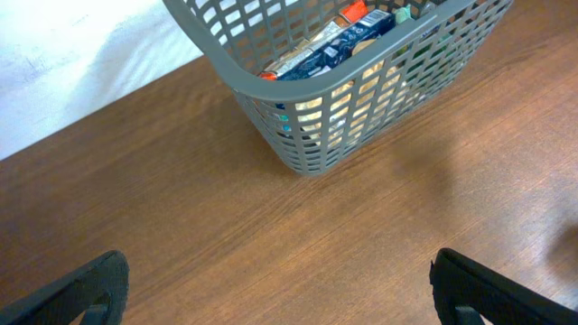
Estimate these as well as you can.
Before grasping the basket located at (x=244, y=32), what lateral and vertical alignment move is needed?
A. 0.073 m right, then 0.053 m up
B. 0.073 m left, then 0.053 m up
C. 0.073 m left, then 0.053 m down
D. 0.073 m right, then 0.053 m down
B. 0.073 m left, then 0.053 m up
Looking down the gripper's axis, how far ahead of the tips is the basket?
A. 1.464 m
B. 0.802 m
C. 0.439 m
C. 0.439 m
